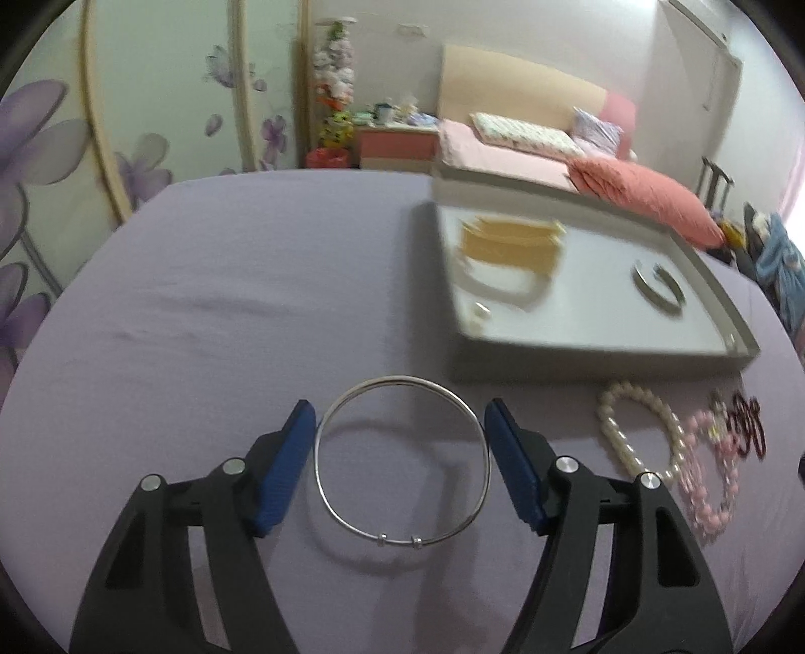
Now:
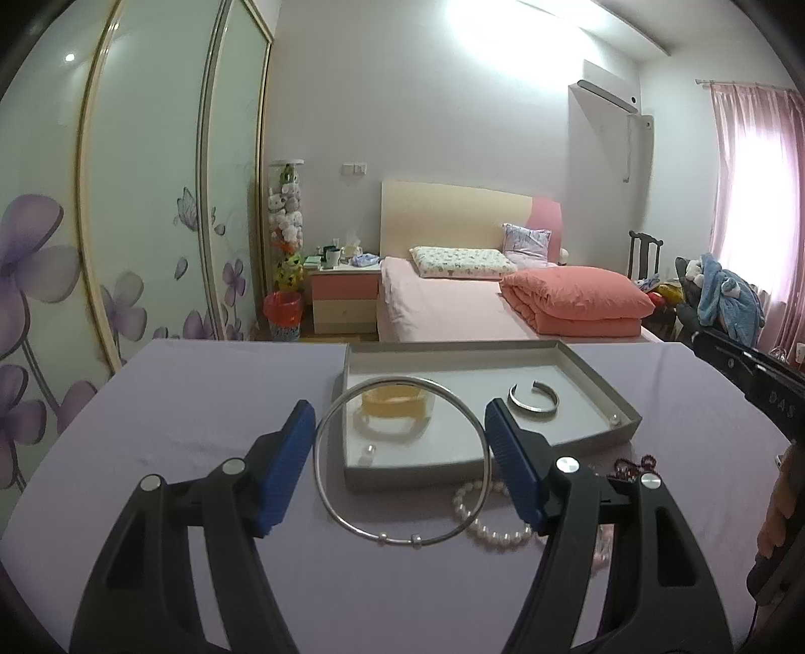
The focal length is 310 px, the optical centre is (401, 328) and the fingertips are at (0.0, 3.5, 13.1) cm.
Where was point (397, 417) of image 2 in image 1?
[512, 267]
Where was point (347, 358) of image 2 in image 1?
[433, 188]
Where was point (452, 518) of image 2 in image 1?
[596, 438]
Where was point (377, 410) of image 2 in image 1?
[483, 252]
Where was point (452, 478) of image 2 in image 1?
[593, 374]
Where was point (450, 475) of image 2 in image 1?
[590, 369]
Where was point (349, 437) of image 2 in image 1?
[449, 285]
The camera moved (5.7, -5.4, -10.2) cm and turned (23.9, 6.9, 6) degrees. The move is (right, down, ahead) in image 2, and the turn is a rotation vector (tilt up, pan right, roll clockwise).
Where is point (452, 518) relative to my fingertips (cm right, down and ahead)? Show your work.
Same point in image 1: (596, 438)
Lens distortion: too large to triangulate
Estimated depth ~ 21.1 cm
Right of the camera ~ 4.1 cm
Down from the camera ~ 15.2 cm
From the fingertips = (right, down, depth) - fingertips = (4.1, 15.2, 21.1) - (0.0, 3.5, 13.1) = (4.1, 11.7, 8.0) cm
Between the fingers? no
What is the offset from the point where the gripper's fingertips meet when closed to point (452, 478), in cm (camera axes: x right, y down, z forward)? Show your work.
Same point in image 1: (593, 374)
Lens distortion: too large to triangulate
Estimated depth ~ 23.6 cm
Right of the camera ~ 4.2 cm
Down from the camera ~ 12.6 cm
From the fingertips = (right, down, depth) - fingertips = (4.2, 12.6, 23.6) - (0.0, 3.5, 13.1) = (4.2, 9.1, 10.5) cm
Between the fingers? no
